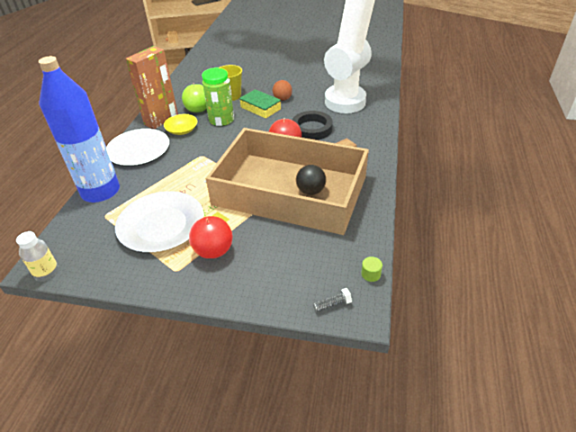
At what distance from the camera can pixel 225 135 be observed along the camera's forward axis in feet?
3.952

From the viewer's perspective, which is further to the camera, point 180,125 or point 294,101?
point 294,101

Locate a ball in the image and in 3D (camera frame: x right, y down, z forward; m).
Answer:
(310, 179), at (0.048, -0.077, 0.967)

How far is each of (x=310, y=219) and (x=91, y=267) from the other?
17.22 inches

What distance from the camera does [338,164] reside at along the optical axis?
1.056 metres

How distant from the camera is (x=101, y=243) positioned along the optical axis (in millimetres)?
931

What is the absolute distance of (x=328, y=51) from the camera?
3.867ft

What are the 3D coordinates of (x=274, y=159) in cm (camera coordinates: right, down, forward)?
(-3.4, -13.7, 111.4)

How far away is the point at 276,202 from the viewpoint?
36.55 inches

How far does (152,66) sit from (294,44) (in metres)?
0.628

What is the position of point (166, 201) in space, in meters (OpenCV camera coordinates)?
(-0.265, -0.032, 1.004)

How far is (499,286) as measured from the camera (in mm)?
1561

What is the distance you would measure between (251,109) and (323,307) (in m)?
0.687

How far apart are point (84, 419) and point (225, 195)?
80.8 cm

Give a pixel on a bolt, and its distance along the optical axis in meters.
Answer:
(334, 300), 0.789 meters

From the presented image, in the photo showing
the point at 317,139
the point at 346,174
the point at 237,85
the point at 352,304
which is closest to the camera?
the point at 352,304

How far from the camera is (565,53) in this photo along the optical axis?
239.3cm

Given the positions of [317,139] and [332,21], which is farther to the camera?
[332,21]

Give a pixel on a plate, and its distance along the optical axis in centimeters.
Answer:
(137, 147), 117.1 centimeters

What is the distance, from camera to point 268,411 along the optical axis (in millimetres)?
1275
